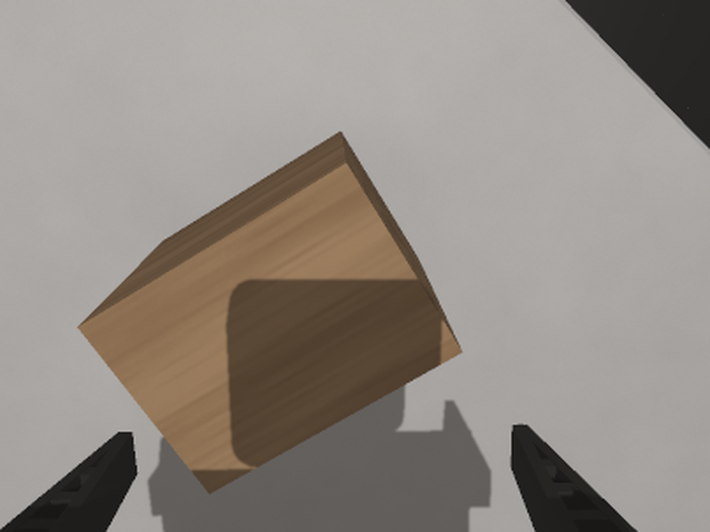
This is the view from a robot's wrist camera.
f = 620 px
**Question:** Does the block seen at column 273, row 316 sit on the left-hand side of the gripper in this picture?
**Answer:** Yes.

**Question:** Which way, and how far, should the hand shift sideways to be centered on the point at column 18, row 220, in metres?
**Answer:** Left: 0.10 metres.

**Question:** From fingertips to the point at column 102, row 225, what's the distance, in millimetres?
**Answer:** 115 millimetres.

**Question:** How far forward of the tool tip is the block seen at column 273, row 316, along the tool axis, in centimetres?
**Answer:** 1 centimetre.

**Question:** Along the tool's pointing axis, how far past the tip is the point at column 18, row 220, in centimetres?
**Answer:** 8 centimetres.

